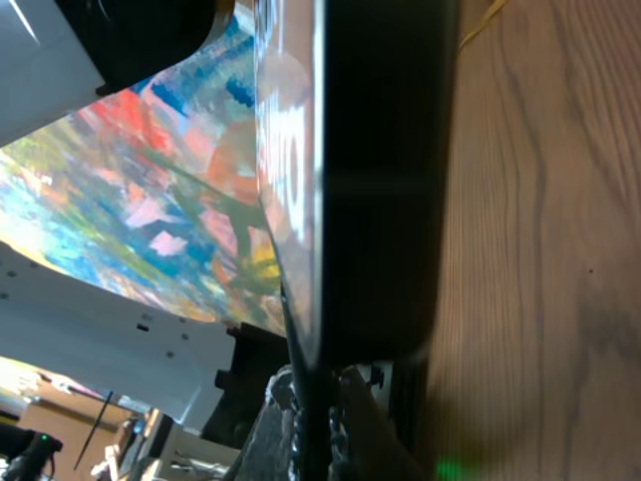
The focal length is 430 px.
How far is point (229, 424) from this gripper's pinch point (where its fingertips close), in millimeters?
240

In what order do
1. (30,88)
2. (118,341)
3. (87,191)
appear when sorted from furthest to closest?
(87,191) → (118,341) → (30,88)

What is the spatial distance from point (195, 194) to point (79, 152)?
0.994 ft

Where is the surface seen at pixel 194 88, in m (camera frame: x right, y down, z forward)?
(-0.245, -0.294, 0.828)

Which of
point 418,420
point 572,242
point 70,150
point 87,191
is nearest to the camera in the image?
point 572,242

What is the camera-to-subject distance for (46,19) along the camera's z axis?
6.75 inches

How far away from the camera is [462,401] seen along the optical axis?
1.115ft

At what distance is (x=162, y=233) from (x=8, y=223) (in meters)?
0.60

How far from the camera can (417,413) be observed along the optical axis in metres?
0.38

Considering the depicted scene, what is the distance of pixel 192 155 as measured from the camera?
0.97 m

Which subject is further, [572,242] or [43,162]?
[43,162]

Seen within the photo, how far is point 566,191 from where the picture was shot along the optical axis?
338 mm

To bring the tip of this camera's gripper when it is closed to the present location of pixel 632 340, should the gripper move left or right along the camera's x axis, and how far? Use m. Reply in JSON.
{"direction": "right", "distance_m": 0.176}

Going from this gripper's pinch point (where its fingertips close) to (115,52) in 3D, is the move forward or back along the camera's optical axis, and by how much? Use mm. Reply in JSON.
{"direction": "forward", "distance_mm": 87}

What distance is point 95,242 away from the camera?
53.64 inches

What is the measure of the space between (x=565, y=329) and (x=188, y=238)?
1.10 m

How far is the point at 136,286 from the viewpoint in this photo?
5.008ft

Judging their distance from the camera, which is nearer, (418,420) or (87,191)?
(418,420)

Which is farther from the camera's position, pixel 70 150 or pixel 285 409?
pixel 70 150

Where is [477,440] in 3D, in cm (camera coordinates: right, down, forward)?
(11.1, 14.1, 30.9)

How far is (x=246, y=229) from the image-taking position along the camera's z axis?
3.785ft

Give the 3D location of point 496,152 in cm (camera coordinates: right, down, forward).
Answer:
(18.0, -9.0, 45.0)

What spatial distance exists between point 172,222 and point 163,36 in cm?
106.8

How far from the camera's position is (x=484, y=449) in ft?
0.98

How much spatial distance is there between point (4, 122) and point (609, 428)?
0.35m

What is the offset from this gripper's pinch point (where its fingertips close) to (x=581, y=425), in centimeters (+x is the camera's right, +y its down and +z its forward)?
(15.0, 7.0, 15.3)

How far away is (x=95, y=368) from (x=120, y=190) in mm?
955
